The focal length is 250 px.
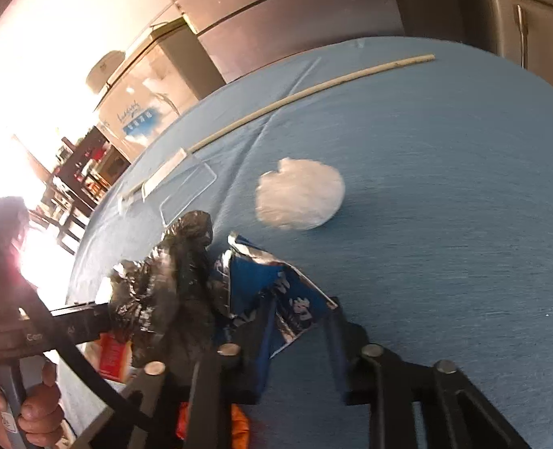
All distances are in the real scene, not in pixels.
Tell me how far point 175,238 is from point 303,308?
95 mm

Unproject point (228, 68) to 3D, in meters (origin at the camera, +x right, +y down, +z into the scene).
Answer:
(-0.161, -0.491, 0.663)

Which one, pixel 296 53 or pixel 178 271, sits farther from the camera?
pixel 296 53

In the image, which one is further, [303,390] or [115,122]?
[115,122]

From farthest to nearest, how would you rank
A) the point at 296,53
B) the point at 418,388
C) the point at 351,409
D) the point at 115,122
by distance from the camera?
the point at 115,122 → the point at 296,53 → the point at 351,409 → the point at 418,388

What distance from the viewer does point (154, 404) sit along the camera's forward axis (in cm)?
5.1

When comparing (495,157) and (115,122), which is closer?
(495,157)

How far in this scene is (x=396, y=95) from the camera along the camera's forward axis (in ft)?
0.713

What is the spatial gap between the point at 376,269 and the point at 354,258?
0.049 feet

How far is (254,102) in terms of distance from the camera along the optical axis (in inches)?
14.17

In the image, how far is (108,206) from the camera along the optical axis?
0.438 metres

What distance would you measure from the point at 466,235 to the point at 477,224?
0.46 inches

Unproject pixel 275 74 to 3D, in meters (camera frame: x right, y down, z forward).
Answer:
(-0.008, -0.289, 0.416)

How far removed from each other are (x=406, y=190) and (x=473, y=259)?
2.56 inches

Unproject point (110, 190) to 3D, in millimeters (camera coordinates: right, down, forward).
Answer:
(-401, -86, 495)

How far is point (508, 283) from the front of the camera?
85 millimetres

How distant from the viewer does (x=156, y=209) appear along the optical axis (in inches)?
11.58

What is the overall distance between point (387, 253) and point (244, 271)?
8.0 cm

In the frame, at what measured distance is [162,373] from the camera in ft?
0.210

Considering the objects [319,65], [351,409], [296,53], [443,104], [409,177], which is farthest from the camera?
[296,53]

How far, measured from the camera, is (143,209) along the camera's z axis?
0.320m

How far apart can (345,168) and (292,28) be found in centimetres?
54.2

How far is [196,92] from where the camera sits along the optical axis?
0.879 metres
